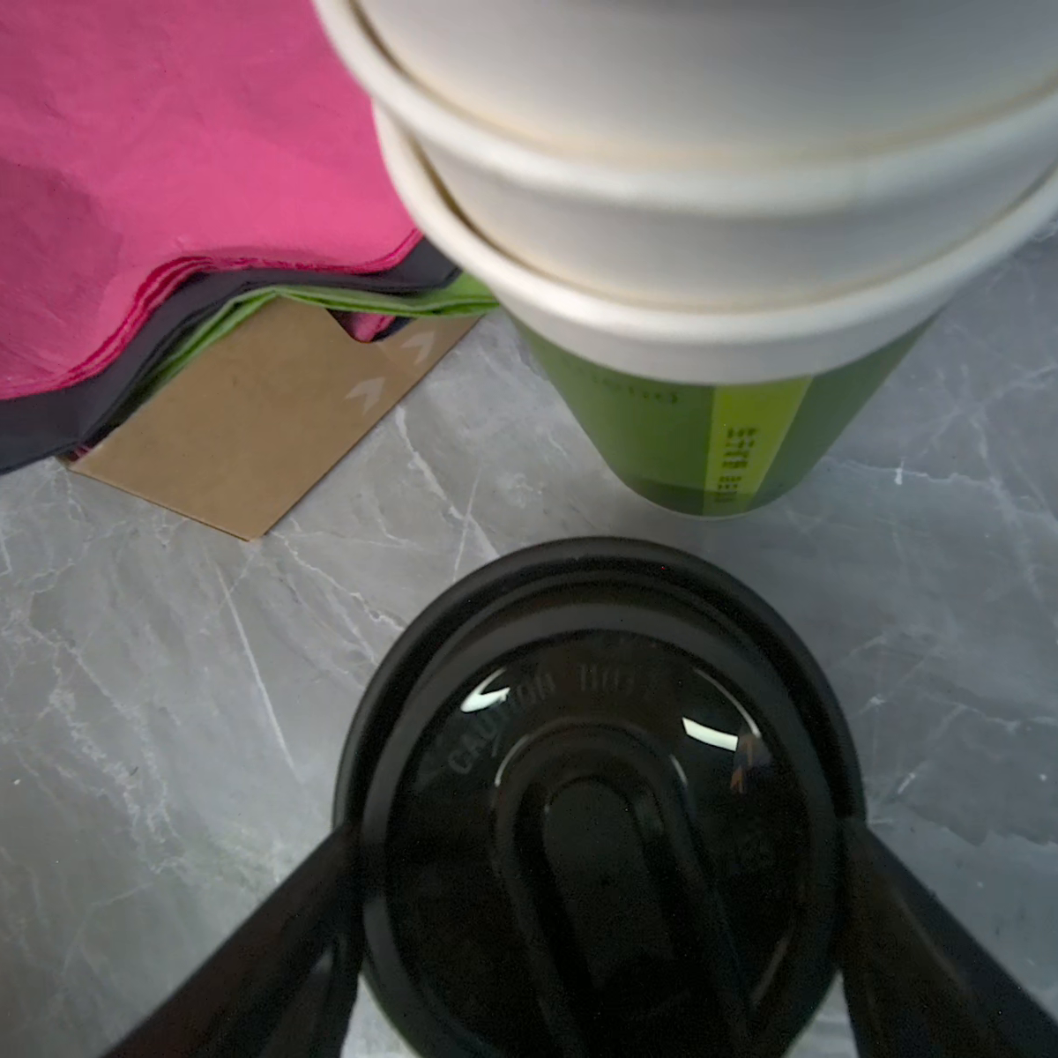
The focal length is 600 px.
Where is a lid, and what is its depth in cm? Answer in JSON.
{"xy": [598, 784], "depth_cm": 8.3}
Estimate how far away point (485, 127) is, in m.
0.047
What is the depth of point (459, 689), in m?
0.090
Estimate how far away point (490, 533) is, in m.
0.174
